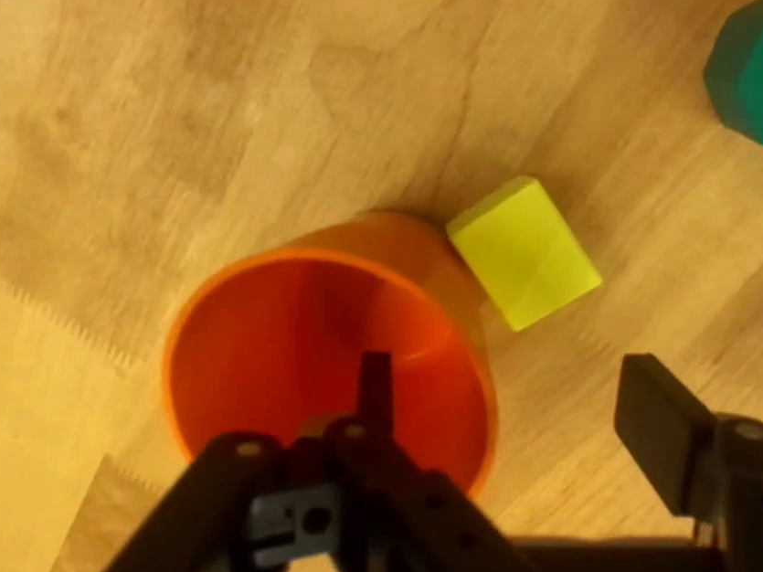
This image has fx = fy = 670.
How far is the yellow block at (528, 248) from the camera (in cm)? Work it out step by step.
Real size ≈ 2.8 cm
Edges: (479, 281), (567, 224)
Size in the image = √((567 − 479)² + (281 − 224)²) = 105 px
Depth = focal length × real size / size in the image = 670 × 2.8 / 105 = 17.9 cm
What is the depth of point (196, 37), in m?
0.21
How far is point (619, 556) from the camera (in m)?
0.09
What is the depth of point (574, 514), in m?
0.25
